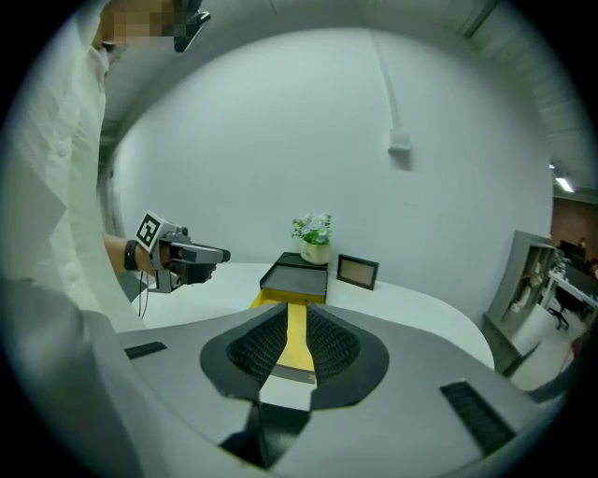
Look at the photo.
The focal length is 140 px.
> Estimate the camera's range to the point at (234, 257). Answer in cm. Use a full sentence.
From the lens, the point at (234, 257) is about 77.1 centimetres away.
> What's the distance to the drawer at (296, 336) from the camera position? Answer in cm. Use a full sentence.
Seen from the camera, the drawer at (296, 336) lies at a depth of 30.5 centimetres.
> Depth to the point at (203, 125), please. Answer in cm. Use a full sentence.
The point at (203, 125) is at a depth of 62.1 centimetres.
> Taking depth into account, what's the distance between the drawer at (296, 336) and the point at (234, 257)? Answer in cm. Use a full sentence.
The drawer at (296, 336) and the point at (234, 257) are 60.8 centimetres apart.
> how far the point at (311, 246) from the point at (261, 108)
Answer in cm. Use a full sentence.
In the real scene, the point at (311, 246) and the point at (261, 108) are separated by 70.6 centimetres, point to point.
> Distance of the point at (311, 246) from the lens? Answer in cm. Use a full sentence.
Looking through the camera, the point at (311, 246) is about 51.6 centimetres away.
